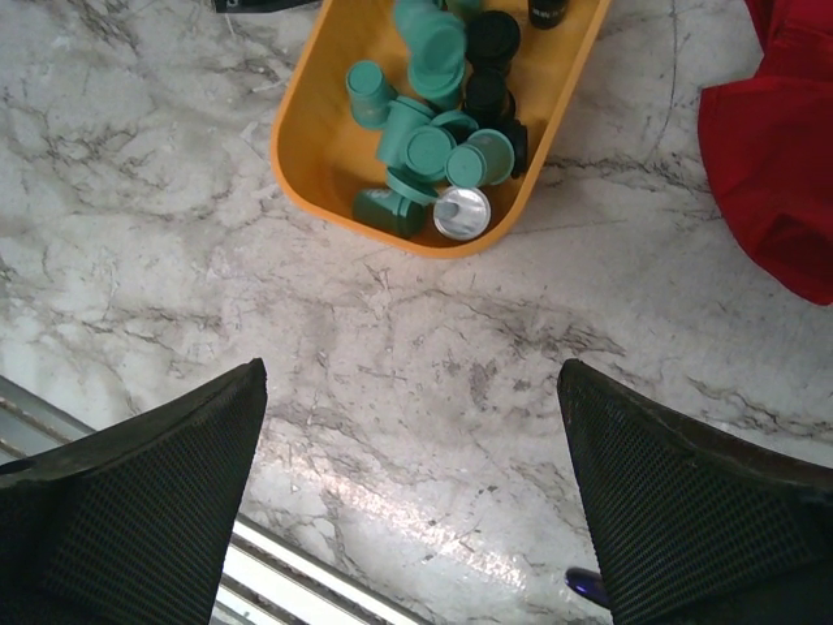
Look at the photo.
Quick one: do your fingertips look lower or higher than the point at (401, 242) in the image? In the image, the fingertips appear lower than the point at (401, 242).
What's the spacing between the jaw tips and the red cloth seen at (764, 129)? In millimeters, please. The separation between the fingertips and the red cloth seen at (764, 129) measures 287 millimeters.
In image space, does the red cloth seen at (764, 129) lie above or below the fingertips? In the image, the red cloth seen at (764, 129) is above the fingertips.
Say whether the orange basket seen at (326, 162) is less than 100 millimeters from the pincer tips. No.
